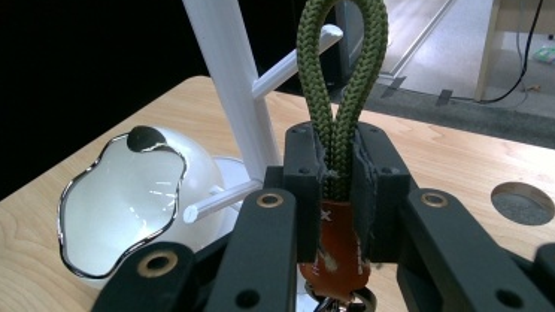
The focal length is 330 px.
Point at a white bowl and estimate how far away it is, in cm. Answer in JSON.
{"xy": [152, 173], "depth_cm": 30.8}
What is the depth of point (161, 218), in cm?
31.0
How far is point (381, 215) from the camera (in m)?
0.077
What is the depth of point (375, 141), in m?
0.090
